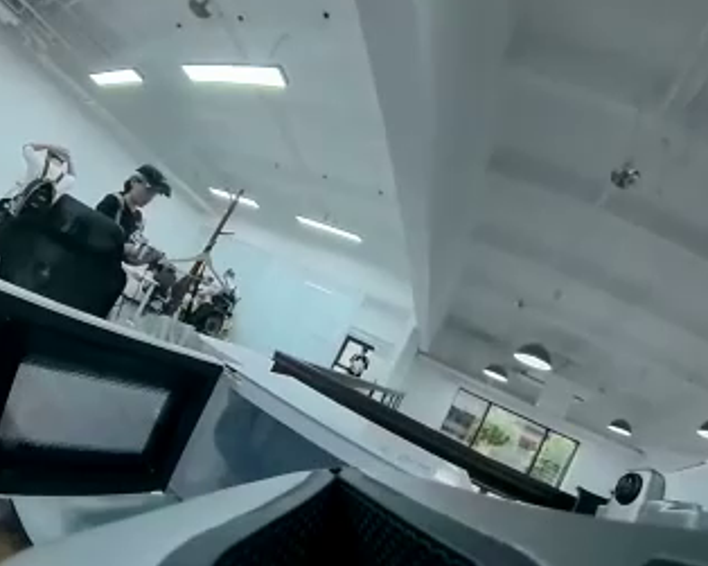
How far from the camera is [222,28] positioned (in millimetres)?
2828

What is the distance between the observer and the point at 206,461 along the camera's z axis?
477mm

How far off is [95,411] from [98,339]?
10.6cm

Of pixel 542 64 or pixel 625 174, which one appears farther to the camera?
pixel 542 64

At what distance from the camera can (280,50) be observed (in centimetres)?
296.2

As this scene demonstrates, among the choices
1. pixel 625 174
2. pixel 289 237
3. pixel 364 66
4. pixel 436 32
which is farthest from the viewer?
pixel 289 237

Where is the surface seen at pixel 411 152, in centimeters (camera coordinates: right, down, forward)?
(29.0, -65.2, 165.1)

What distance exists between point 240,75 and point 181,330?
2233 mm

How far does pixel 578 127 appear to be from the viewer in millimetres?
2457

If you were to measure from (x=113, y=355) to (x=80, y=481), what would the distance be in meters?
0.185

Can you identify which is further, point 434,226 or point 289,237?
point 289,237

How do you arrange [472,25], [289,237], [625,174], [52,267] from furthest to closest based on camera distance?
1. [289,237]
2. [625,174]
3. [472,25]
4. [52,267]

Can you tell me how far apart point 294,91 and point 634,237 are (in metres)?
3.841

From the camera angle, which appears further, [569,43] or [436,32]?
[569,43]

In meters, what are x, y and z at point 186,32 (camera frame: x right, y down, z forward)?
(-1.724, -2.722, 2.966)

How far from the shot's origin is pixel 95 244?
43.11 inches

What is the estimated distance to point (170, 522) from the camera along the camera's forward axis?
61mm

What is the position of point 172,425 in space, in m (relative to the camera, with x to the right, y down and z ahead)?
(-0.268, 0.210, 0.437)

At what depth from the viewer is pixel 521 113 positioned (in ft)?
8.611

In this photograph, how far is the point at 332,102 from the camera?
3.392 m

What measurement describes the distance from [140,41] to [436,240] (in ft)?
13.519

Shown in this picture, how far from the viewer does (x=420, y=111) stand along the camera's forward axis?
4.500ft

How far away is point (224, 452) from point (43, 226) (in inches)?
43.71
